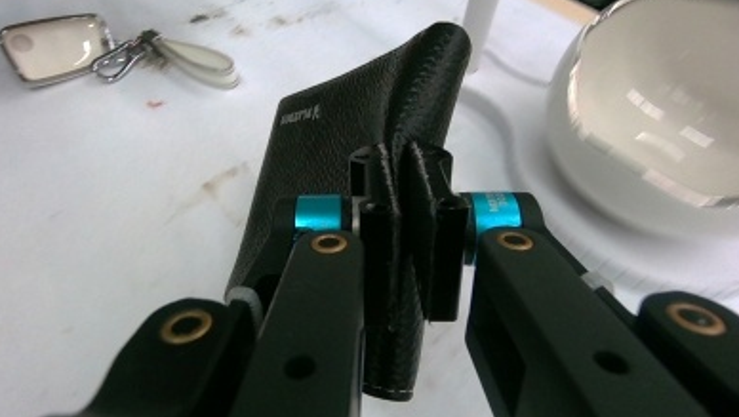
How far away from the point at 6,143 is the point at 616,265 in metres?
0.38

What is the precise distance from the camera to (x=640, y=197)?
7.59 inches

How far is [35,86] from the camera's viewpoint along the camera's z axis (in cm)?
29.8

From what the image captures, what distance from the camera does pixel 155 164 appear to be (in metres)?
0.26

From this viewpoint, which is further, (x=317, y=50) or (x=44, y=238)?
(x=317, y=50)

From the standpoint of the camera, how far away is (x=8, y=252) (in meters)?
0.22

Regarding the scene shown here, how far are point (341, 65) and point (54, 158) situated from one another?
0.21 metres

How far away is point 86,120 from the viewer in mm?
281

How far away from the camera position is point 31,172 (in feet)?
0.83

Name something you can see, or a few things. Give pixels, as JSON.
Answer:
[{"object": "black leather wallet", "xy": [341, 153]}]

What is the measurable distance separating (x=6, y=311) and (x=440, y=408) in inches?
8.53

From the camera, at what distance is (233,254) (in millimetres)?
228

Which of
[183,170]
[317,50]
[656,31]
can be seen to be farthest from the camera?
[317,50]

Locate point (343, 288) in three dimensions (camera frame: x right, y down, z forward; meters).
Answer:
(-0.004, 0.012, 0.064)

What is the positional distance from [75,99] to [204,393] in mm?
326

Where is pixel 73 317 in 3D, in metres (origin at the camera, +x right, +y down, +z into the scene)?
(-0.147, 0.054, 0.203)

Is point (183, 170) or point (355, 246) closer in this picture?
point (355, 246)

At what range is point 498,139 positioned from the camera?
0.29m
